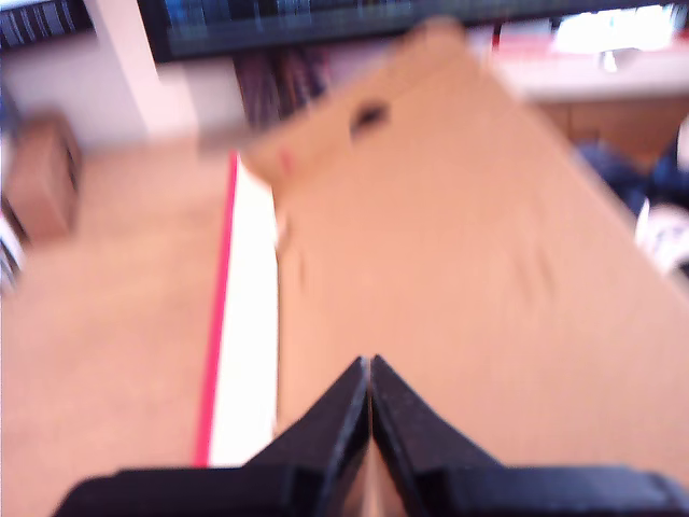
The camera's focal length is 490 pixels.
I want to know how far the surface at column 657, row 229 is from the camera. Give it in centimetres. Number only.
26
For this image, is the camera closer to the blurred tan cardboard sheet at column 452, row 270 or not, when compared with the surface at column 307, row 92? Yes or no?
yes
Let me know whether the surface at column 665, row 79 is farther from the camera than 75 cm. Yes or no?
no
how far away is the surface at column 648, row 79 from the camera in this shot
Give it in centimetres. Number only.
39
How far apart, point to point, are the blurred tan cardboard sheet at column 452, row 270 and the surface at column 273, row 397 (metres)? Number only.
0.12
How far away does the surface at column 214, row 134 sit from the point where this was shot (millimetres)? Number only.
551
